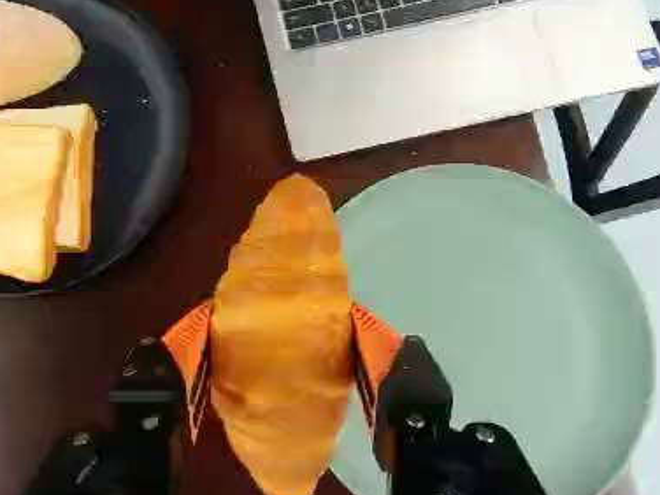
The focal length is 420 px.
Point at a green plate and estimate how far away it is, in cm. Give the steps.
Location: (471, 257)
Edges: (405, 173), (629, 455)
Apparent span = √((629 − 405)² + (455 − 173)²) = 360 px
Actual span ≈ 24.1 cm
Distance from the camera = focal length × actual span ÷ apparent span = 420 × 24.1 ÷ 360 = 28.1 cm
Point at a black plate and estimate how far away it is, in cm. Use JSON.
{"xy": [129, 78], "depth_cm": 33.2}
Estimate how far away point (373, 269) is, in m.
0.303
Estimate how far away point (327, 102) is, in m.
0.320
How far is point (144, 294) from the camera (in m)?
0.310
